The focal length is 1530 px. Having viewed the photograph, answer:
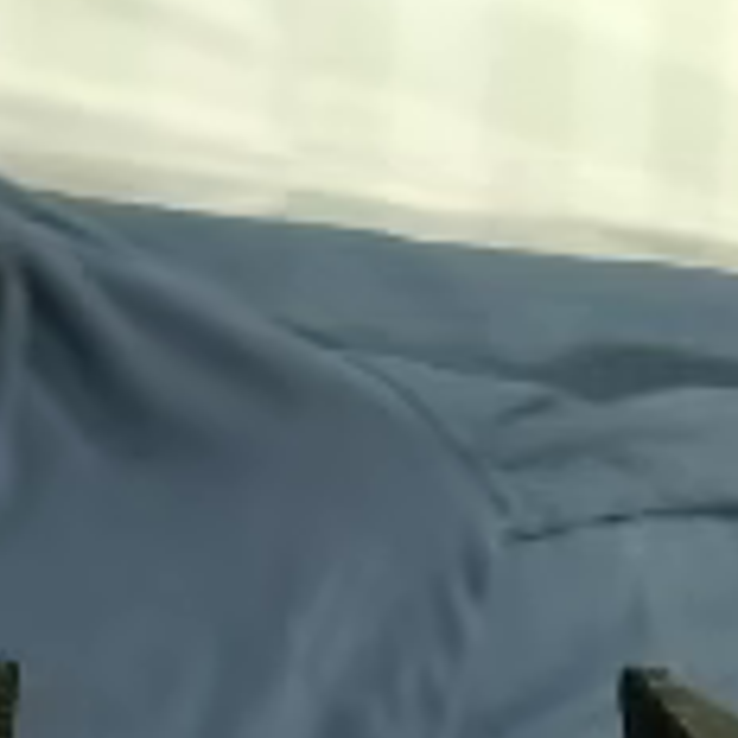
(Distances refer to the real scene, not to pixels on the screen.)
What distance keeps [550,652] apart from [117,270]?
0.18 metres

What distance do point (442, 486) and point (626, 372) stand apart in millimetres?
91

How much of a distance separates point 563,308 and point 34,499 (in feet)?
0.63

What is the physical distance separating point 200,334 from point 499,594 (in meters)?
0.13

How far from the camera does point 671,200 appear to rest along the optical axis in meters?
0.52

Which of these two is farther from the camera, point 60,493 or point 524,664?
point 524,664

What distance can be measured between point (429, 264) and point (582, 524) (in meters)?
0.10

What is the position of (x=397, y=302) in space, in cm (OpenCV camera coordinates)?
(0.8, -1.9, 43.3)

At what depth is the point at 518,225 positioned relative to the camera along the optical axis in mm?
470

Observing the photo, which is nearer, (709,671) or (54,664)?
(54,664)

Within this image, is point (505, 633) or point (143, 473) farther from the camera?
point (505, 633)

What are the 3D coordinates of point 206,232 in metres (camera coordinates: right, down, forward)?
(-0.041, -0.035, 0.392)

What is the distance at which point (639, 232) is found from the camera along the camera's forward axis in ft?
1.66

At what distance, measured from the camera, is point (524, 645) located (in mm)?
454

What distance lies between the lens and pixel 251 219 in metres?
0.40

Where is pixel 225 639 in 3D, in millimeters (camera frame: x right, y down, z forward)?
(-36, 68, 383)

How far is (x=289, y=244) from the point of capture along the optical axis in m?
0.41

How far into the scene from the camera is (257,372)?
397mm

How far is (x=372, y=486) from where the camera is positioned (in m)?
0.42

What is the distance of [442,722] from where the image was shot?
0.43 meters

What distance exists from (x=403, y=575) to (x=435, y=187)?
11.3 centimetres
